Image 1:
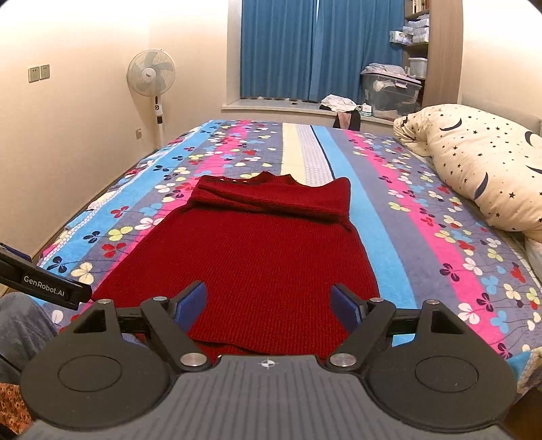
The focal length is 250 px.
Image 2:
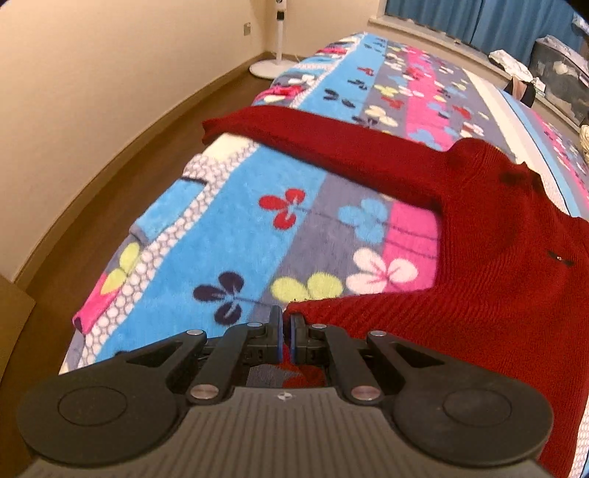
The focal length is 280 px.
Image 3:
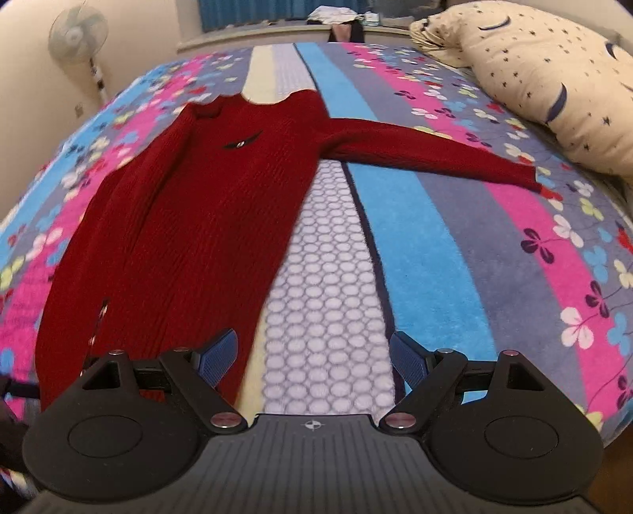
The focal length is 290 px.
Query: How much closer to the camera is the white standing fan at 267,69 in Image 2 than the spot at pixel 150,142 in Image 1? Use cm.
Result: 65.3 cm.
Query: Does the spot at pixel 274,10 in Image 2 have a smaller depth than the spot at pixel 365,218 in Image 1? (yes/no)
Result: No.
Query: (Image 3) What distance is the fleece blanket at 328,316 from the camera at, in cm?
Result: Approximately 26.8 cm.
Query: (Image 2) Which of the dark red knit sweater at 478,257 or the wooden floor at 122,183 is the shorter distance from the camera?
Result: The dark red knit sweater.
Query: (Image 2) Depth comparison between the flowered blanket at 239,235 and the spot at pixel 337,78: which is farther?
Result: The spot at pixel 337,78.
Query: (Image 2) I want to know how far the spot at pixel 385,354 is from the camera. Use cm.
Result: Approximately 7.7 cm.
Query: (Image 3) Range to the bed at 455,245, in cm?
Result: Approximately 32.4 cm.
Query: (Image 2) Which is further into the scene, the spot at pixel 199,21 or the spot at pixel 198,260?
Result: The spot at pixel 199,21.
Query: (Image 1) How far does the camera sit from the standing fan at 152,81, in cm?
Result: Approximately 170.2 cm.
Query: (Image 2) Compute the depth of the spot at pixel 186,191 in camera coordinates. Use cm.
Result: Approximately 32.5 cm.
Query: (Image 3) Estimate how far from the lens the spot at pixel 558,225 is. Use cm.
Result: Approximately 35.6 cm.
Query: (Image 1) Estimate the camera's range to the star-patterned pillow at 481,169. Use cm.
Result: Approximately 69.4 cm.
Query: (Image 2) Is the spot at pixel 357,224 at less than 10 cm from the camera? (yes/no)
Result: No.
